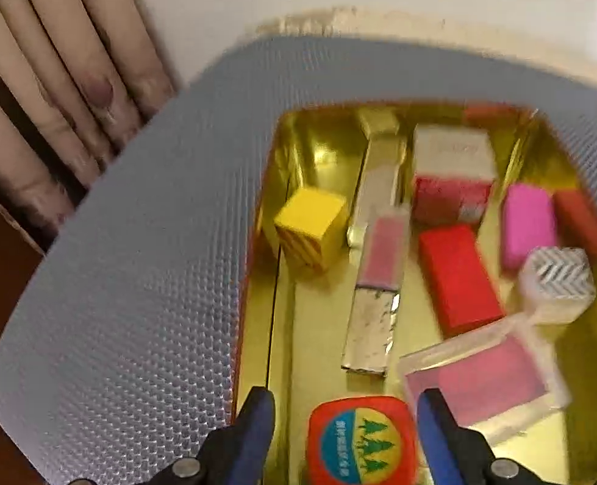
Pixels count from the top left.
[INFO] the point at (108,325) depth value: 22 centimetres
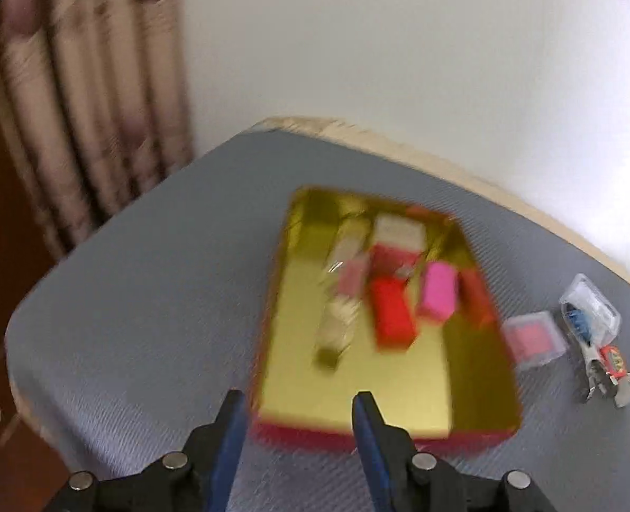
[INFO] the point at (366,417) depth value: 9 centimetres
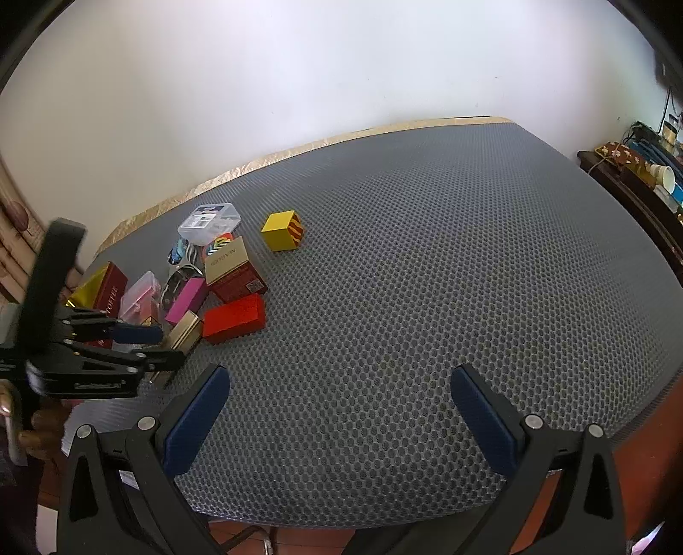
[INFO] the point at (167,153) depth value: 46 centimetres
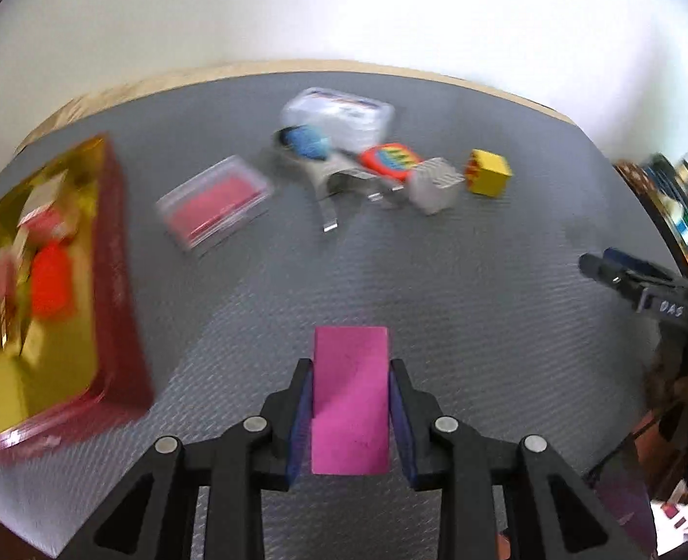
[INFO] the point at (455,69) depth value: 41 centimetres
